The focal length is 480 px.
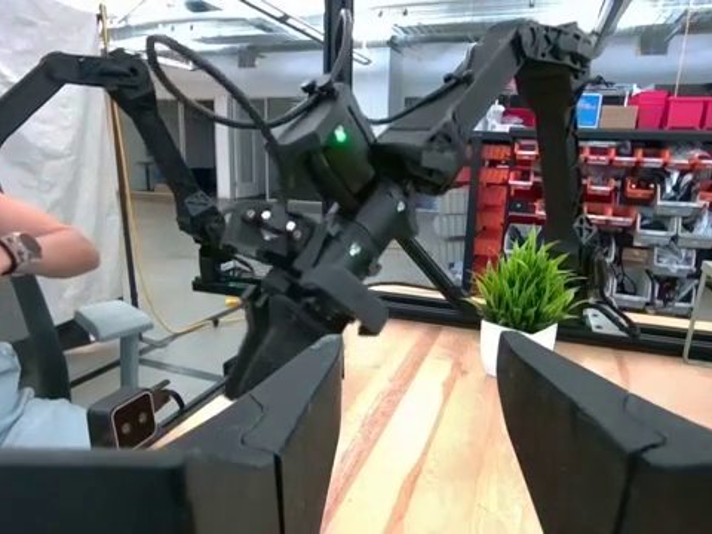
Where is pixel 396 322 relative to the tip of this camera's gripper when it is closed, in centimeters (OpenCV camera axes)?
(5.0, 6.8, 64.3)

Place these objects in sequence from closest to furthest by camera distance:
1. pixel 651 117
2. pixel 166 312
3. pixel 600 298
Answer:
pixel 600 298
pixel 651 117
pixel 166 312

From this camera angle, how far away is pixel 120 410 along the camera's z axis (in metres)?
0.40

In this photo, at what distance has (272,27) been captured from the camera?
4602mm

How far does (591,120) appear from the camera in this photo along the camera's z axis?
2016 millimetres

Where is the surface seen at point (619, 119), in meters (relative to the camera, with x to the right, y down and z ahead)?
(1.102, -0.618, 1.970)

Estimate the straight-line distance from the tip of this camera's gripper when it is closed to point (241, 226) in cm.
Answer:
25.9

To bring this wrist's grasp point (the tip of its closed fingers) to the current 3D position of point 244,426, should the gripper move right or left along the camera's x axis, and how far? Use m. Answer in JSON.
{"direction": "left", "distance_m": 0.029}

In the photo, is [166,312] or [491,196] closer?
[491,196]

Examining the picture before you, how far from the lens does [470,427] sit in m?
0.47

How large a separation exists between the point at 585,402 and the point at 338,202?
31.1cm

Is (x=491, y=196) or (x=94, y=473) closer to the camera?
(x=94, y=473)

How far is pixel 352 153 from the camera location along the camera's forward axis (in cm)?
35.9

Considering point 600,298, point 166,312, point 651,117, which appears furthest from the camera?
point 166,312

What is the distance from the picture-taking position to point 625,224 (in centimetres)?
202.7

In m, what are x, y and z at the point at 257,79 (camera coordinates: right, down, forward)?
(-0.966, -1.843, 4.748)

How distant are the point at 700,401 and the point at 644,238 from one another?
5.777 ft

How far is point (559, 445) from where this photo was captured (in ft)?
0.25

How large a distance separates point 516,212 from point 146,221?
123.46 inches

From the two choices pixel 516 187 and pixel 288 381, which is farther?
pixel 516 187

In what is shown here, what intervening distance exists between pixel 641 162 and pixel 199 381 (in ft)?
7.49

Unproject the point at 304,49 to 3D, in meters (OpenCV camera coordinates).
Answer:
(-0.487, -2.079, 4.610)

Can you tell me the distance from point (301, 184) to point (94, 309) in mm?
850

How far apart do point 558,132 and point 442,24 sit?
14.600ft

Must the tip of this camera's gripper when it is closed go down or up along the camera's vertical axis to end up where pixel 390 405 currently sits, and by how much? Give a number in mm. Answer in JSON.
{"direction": "down", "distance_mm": 128}

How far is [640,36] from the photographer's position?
379.2 centimetres

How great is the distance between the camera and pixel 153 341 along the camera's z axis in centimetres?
296.8
